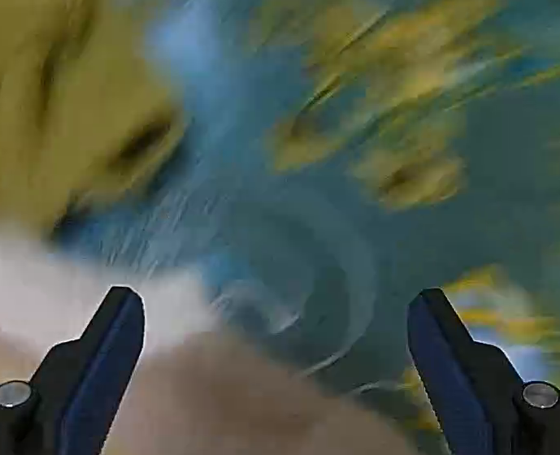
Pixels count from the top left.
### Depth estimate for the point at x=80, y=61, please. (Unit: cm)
26.0

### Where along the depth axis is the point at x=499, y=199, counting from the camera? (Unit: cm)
21.6

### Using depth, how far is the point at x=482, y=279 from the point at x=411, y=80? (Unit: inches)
3.9

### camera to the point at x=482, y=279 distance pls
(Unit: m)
0.215

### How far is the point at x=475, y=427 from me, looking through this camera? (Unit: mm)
77

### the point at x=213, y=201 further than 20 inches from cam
no

